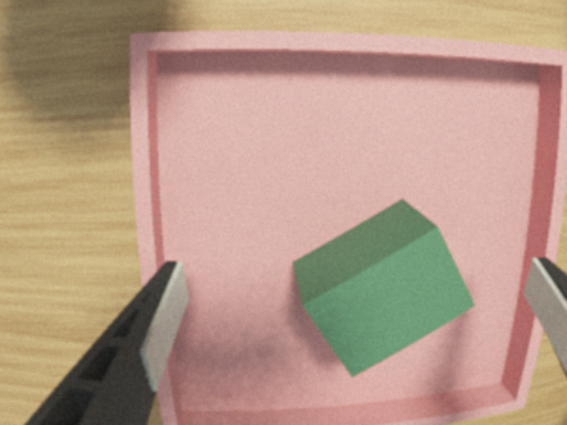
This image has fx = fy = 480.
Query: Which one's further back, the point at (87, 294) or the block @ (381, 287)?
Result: The point at (87, 294).
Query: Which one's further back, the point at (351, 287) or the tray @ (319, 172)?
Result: The tray @ (319, 172).
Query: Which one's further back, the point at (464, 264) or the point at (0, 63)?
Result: The point at (464, 264).
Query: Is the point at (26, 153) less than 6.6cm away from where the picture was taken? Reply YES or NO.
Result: NO.
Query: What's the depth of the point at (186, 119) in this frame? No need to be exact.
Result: 16cm.
